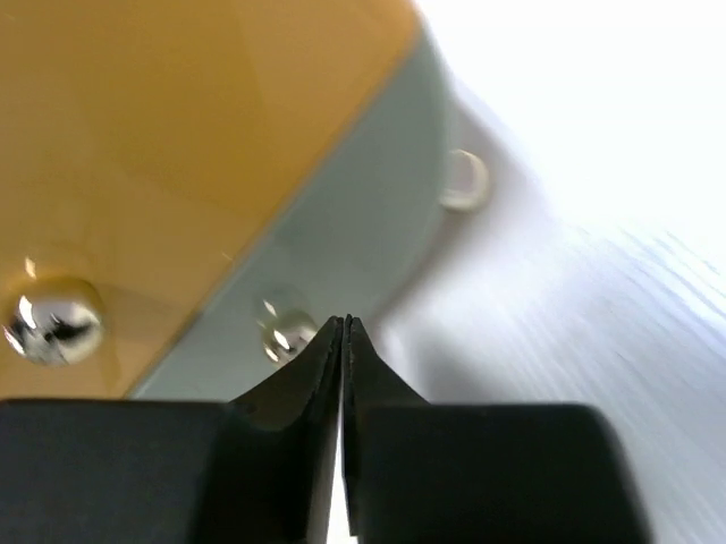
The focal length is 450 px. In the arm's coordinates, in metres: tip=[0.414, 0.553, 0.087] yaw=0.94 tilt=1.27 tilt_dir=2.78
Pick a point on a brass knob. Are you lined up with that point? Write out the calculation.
Brass knob: at (284, 331)
Going straight down, the gripper lands at: (435, 346)
Error right in the image ≈ -0.025 m
Error up in the image ≈ 0.000 m
Image right, in the arm's axes = (cos(yaw), sin(yaw)) = (cos(0.94), sin(0.94)) = (0.590, 0.808)
Image up, in the arm's axes = (-sin(yaw), cos(yaw)) = (-0.808, 0.590)
Move = error right * image right + error up * image up = -0.025 * (0.590, 0.808) + 0.000 * (-0.808, 0.590) = (-0.015, -0.020) m
Target = tip + move = (0.414, 0.553) + (-0.015, -0.020) = (0.399, 0.533) m
Length of the move = sqrt((-0.015)^2 + (-0.020)^2) = 0.025 m
Lined up (within 0.02 m)? 0.025 >= 0.02, so no
